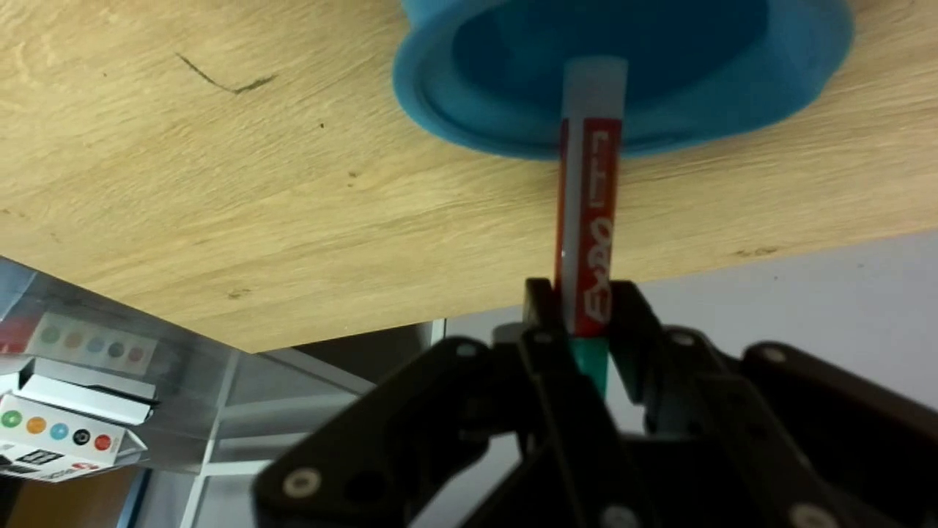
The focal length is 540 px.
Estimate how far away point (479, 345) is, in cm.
12.2
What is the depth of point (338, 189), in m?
0.30
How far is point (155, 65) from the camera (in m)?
0.23
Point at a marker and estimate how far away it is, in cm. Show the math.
Position in the image: (585, 212)
Endpoints: (558, 224), (613, 227)
Size in the image = sqrt((613 - 558)^2 + (227 - 224)^2) = 55 px
Actual size: about 1.5 cm
Distance = focal length * actual size / size in the image = 540 * 1.5 / 55 = 14.7 cm
